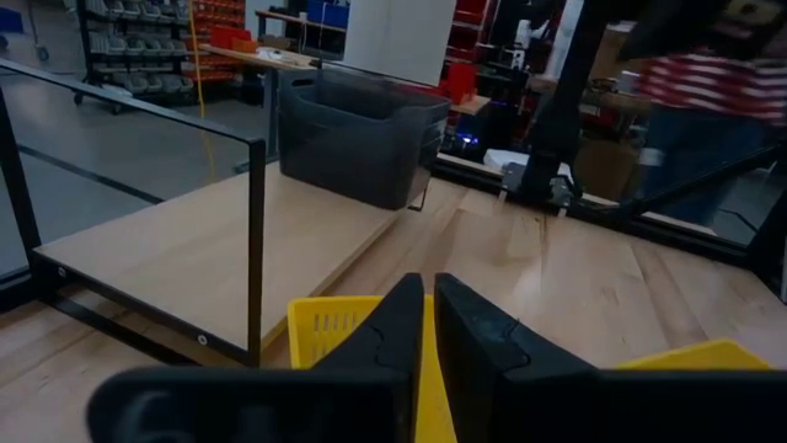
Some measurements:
Q: how far ahead of the gripper tips is the dark-grey basket @ [357, 140] along its axis
a) 0.176 m
b) 0.387 m
c) 0.080 m
d) 0.036 m
A: b
Q: How much more must the gripper move forward for its fingers to be level with the shelf board @ [185, 246]?
a) 0.067 m
b) 0.121 m
c) 0.219 m
A: c
Q: In this wrist-cam shot, is the dark-grey basket @ [357, 140] on the left or the right side of the fingers?
a) right
b) left
A: b
Q: Which way is the shelf board @ [185, 246] from the fingertips, left or right, and how far?
a) 0.194 m to the left
b) 0.194 m to the right
A: a
